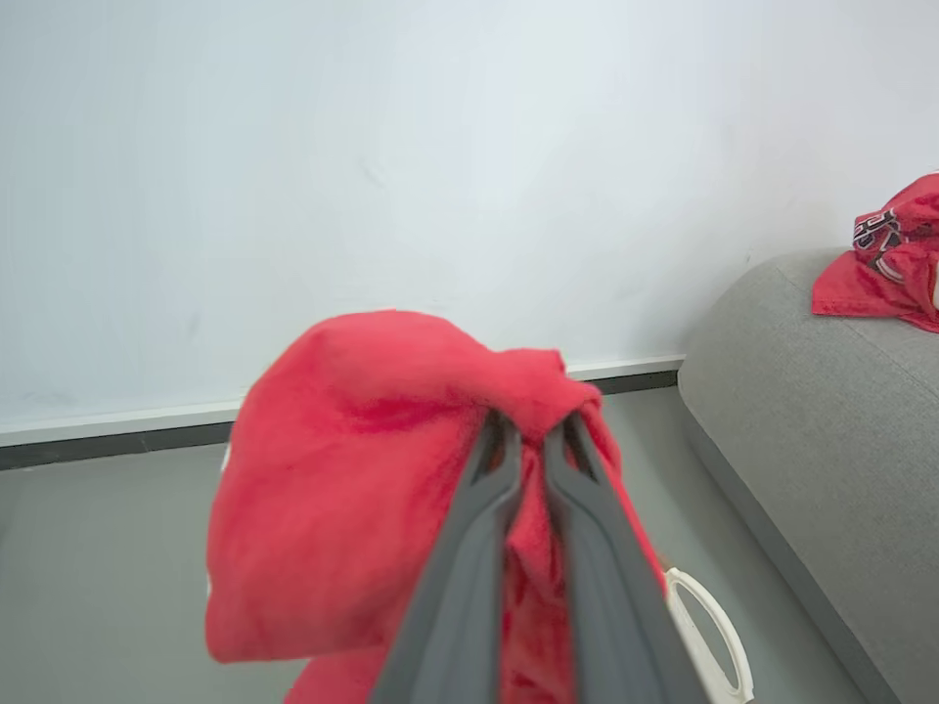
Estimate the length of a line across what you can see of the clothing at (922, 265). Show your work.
Real size ≈ 14.5 cm
Edge pixels: (914, 324), (937, 171)
Size in the image = √((937 − 914)² + (324 − 171)²) = 155 px
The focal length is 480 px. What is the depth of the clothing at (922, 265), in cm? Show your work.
Distance from the camera = focal length × real size / size in the image = 480 × 14.5 / 155 = 44.9 cm
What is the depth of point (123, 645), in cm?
46.2
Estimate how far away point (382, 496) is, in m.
0.100
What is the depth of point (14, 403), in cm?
53.5
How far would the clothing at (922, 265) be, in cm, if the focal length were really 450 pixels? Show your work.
Distance from the camera = focal length × real size / size in the image = 450 × 14.5 / 155 = 42.1 cm
